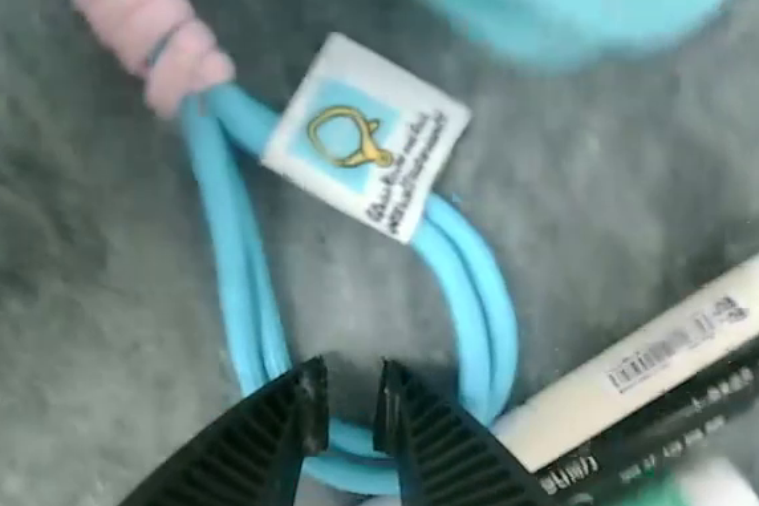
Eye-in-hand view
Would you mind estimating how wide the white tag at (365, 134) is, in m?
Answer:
approx. 0.029 m
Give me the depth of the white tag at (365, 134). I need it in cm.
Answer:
approx. 10.8 cm
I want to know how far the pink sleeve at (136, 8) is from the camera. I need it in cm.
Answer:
approx. 9.9 cm
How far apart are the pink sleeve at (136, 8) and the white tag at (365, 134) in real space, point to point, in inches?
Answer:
approx. 1.7 in
